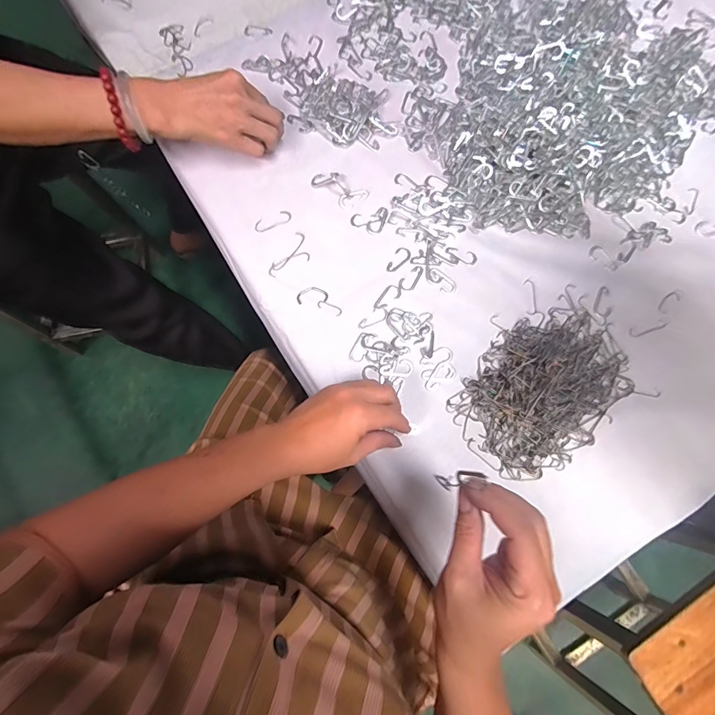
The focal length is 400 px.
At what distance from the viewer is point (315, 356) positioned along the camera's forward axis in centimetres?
43.6

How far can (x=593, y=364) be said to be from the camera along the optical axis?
434mm

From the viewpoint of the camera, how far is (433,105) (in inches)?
20.45

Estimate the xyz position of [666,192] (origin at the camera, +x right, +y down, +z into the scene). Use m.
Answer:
(0.375, -0.200, 0.494)

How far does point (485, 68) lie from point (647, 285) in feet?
1.123

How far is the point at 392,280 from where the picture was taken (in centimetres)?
45.7

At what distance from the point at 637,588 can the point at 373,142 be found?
1.198 meters

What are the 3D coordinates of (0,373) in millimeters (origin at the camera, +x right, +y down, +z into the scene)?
(-1076, 51, 1181)

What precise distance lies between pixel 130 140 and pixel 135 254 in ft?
2.990

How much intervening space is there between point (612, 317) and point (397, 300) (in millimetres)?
243

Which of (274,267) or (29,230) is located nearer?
(274,267)

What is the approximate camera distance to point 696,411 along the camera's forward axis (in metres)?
0.426

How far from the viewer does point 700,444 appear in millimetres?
418

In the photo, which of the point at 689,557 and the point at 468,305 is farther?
the point at 689,557

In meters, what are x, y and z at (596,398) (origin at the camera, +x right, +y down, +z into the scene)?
(0.254, 0.044, 0.425)

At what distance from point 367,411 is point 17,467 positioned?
1345 mm

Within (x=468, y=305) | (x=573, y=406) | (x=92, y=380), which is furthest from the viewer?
(x=92, y=380)

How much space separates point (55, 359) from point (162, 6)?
1.025 m

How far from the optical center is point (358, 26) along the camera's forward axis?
54.4cm

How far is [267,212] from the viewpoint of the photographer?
1.554ft

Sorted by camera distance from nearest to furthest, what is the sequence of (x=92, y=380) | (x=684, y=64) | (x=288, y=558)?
(x=288, y=558), (x=684, y=64), (x=92, y=380)

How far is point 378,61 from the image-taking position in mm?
531

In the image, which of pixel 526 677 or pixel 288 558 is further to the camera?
pixel 526 677
